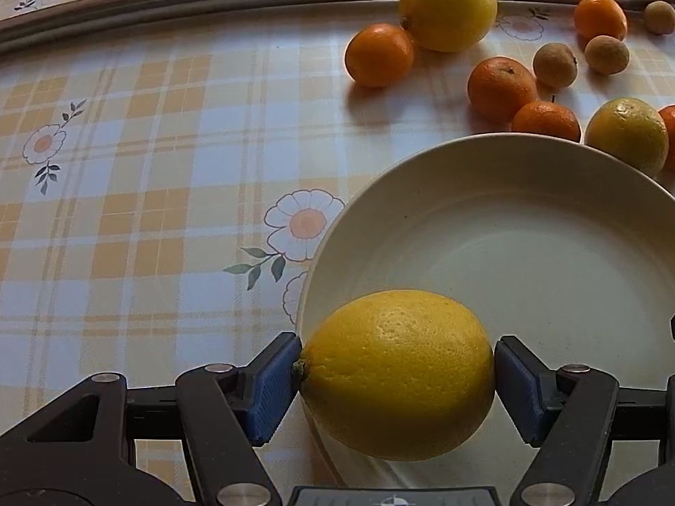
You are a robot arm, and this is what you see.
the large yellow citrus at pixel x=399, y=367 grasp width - 5 cm
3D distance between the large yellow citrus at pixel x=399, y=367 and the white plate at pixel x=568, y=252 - 14 cm
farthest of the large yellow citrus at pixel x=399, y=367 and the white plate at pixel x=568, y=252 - The white plate
